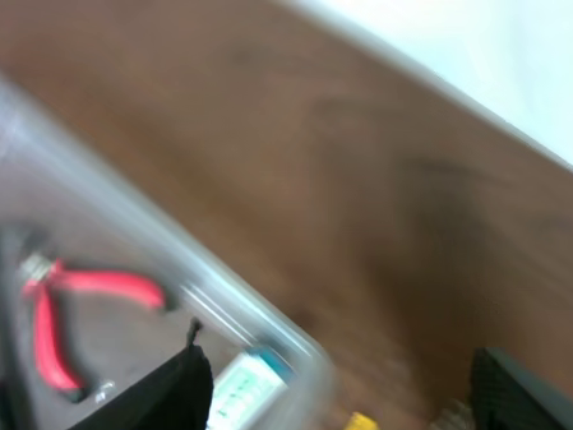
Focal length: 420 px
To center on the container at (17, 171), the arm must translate left.
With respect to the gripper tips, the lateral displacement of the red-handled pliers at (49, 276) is twenty centimetres to the left.
